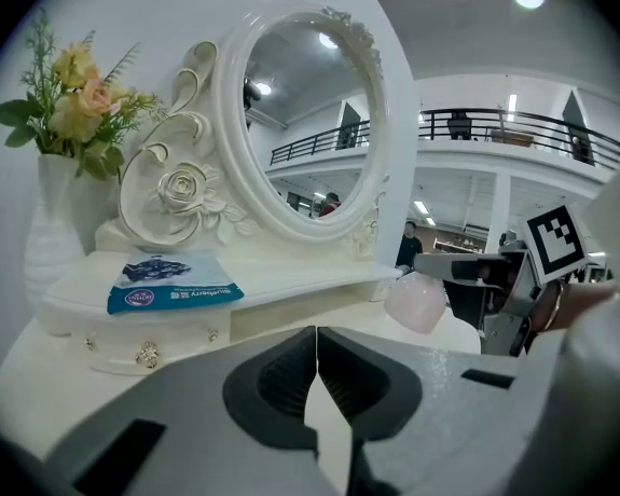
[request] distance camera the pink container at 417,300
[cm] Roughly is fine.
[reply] The camera is 16cm from the pink container at 417,300.
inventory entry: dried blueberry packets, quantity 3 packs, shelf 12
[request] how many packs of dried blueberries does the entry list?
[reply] 3 packs
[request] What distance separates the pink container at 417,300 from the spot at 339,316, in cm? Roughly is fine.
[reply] Around 20cm, point to point.
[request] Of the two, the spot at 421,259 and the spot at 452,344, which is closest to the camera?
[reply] the spot at 421,259
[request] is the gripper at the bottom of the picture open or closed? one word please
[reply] closed
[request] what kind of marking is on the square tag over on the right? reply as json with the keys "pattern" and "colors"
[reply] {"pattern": "blocky square marker", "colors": ["black", "white"]}
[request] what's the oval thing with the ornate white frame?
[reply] a mirror
